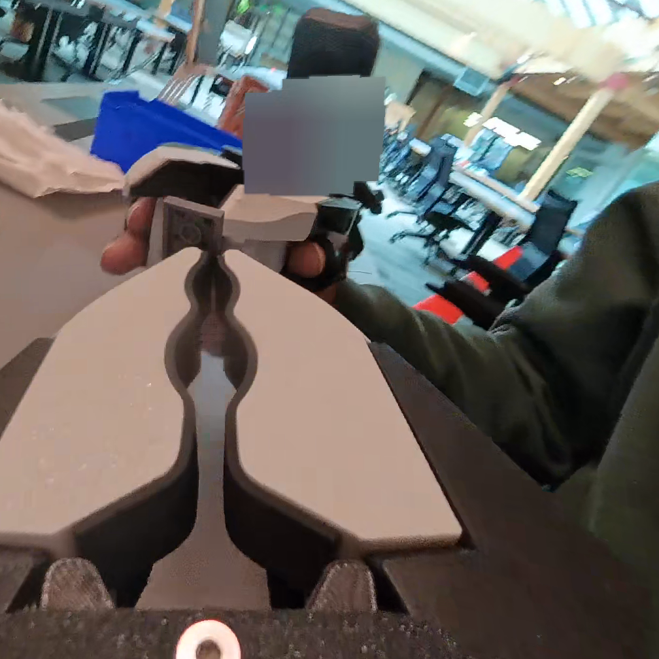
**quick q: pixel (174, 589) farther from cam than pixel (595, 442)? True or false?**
false

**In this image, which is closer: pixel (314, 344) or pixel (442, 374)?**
pixel (314, 344)

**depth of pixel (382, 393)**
0.089 m

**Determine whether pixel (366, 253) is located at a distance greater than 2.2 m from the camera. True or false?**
true

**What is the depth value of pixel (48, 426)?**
0.071 m

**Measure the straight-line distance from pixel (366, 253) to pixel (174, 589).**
3.996 m

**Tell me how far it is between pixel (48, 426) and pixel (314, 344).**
0.047 m

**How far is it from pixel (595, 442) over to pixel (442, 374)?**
0.120 m

